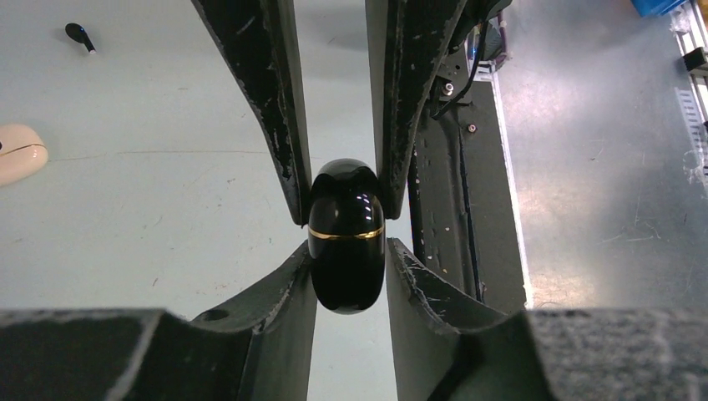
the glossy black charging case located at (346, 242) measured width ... 0.022m
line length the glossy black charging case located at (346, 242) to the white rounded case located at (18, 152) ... 0.328m
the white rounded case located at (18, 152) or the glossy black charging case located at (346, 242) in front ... the glossy black charging case
